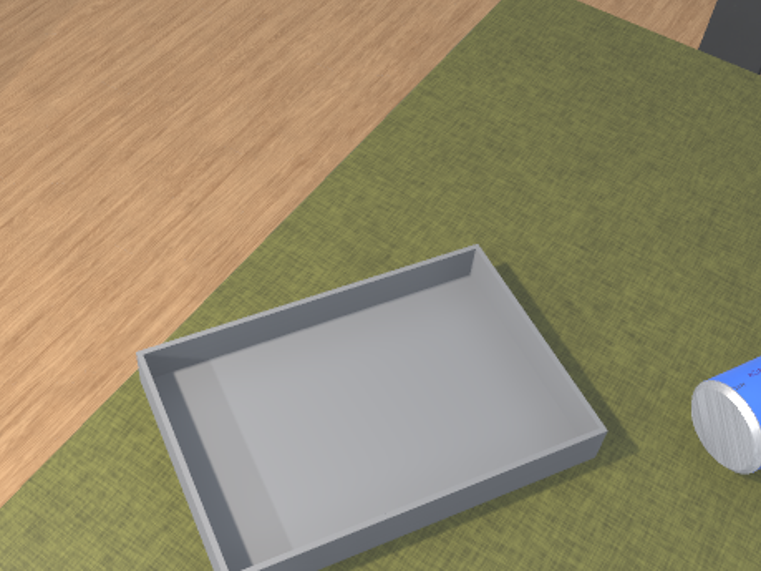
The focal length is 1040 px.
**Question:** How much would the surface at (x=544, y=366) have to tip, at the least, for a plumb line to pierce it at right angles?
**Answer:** 89 deg

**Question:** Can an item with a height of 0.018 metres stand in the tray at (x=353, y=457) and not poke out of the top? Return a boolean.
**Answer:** true

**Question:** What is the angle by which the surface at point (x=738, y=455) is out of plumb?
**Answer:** 0 deg

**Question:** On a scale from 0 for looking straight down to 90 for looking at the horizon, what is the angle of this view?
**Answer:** 39 deg

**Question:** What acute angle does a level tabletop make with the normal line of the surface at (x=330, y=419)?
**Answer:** 90 deg

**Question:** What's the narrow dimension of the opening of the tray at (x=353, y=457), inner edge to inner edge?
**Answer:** 0.169 metres

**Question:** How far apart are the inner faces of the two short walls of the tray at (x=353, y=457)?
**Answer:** 0.259 metres

